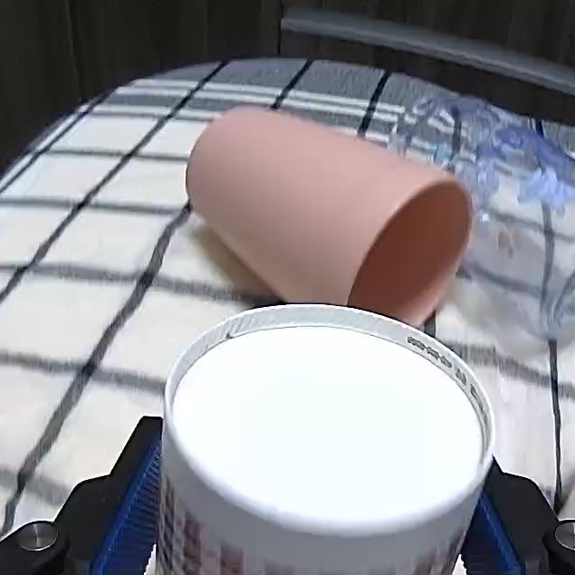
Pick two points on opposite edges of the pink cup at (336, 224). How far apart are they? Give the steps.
Physical size ≈ 11.7 cm
Edges: (187, 172), (456, 266)
Size in pixels = √((456 - 187)² + (266 - 172)²) = 285 px
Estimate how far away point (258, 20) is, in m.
0.736
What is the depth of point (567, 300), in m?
0.197
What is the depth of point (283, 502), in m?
0.067
